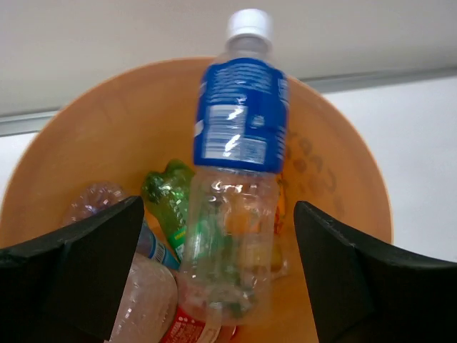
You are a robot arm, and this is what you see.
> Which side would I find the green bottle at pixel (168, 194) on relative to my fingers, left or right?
To grasp the green bottle at pixel (168, 194), the jaws have to slide left.
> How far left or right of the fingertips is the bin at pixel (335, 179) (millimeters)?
The left/right gap between the gripper fingers and the bin at pixel (335, 179) measures 93 millimeters to the right.
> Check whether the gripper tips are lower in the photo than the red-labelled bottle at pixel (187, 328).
No.
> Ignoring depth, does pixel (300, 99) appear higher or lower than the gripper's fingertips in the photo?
Pixel (300, 99) is higher in the photo.
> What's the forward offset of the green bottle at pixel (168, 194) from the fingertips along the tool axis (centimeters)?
Along the tool axis, the green bottle at pixel (168, 194) sits beyond the tool tip by 8.9 centimeters.
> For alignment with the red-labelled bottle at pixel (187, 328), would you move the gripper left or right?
Relative to my fingers, the red-labelled bottle at pixel (187, 328) is on my left.
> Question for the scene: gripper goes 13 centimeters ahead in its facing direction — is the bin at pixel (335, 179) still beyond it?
No
